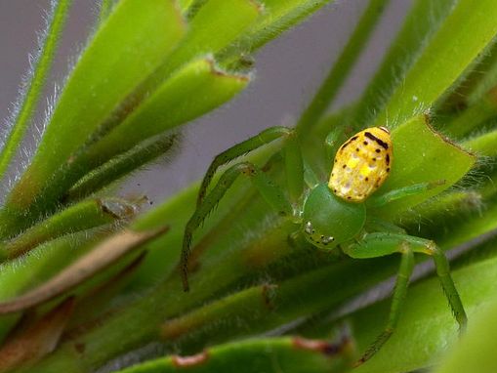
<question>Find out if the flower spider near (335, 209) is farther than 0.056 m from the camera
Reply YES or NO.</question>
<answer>YES.</answer>
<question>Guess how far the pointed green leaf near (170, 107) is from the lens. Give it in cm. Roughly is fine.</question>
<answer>About 6 cm.</answer>
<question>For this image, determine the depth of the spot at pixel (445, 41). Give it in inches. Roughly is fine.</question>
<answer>About 3 in.</answer>
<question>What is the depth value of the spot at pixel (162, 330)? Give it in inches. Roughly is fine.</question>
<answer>About 3 in.</answer>
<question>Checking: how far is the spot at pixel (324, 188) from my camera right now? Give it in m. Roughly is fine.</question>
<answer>About 0.09 m.</answer>
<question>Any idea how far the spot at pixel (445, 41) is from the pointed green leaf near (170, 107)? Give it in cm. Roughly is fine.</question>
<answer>About 2 cm.</answer>
